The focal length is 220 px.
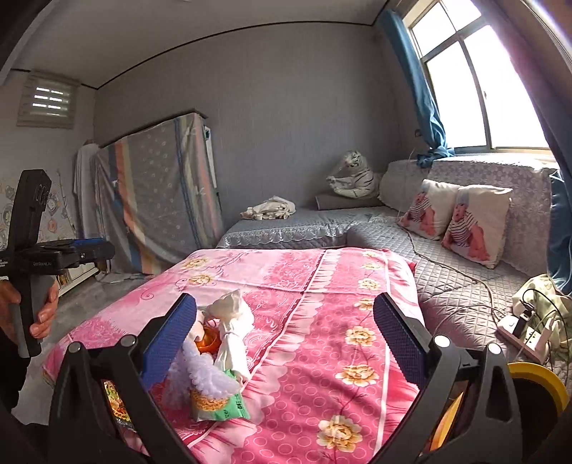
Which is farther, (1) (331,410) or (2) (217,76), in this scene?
(2) (217,76)

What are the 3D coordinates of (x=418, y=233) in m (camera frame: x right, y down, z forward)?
(0.792, 0.007, 1.147)

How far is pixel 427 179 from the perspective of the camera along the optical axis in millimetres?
1307

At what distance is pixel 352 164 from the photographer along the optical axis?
2.12m

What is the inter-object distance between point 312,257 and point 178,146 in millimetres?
1909

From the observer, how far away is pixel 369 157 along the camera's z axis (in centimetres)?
236.3

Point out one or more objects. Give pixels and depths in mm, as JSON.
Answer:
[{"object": "green packet", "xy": [222, 407], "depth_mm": 180}]

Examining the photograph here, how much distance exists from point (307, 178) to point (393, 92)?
5.404ft

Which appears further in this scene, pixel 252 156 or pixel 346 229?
pixel 252 156

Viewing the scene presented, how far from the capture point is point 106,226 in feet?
6.84

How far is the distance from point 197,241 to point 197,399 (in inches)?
81.76

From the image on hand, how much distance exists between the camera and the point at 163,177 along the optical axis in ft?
6.39

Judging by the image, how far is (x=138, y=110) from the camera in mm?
2185

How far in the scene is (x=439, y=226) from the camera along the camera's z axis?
1.04 m

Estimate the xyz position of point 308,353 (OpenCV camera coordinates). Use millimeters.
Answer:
(34, 183, 295)

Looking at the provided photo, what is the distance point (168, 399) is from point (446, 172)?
68.38 inches

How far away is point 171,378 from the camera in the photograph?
0.20m

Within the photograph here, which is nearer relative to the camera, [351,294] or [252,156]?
[351,294]
